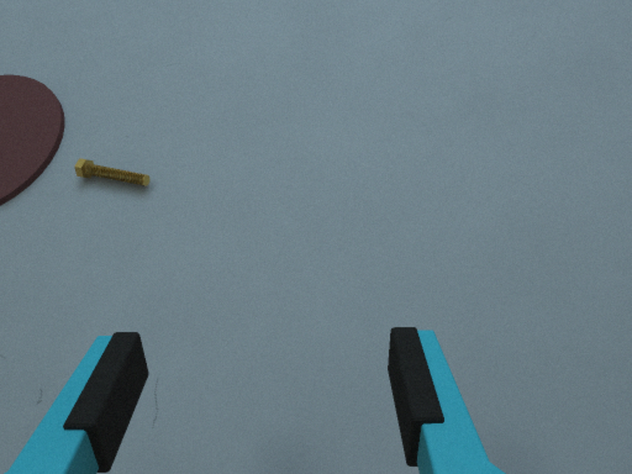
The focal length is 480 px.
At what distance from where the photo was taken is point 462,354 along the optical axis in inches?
7.68

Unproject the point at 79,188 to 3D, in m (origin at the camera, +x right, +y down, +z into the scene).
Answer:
(-0.124, -0.026, 0.253)

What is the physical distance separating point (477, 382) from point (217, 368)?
0.105 m

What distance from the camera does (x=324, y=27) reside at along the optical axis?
29.2 centimetres

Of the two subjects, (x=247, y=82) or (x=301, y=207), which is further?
(x=247, y=82)

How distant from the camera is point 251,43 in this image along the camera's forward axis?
0.291 m

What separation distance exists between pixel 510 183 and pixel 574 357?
0.273ft

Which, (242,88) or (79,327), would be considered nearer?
(79,327)

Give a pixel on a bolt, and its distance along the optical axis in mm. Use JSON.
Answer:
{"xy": [109, 173], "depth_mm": 247}

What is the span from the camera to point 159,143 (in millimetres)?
262

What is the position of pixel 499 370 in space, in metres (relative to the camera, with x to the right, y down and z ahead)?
(0.072, 0.053, 0.191)

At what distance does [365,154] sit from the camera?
245 millimetres

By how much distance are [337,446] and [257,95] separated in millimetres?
186

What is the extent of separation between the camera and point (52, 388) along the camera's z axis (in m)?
0.205

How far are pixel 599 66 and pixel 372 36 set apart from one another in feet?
0.406

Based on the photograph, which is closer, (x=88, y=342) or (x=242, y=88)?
(x=88, y=342)

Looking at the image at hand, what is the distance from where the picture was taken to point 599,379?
0.609 ft

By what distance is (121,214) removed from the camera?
0.798 ft
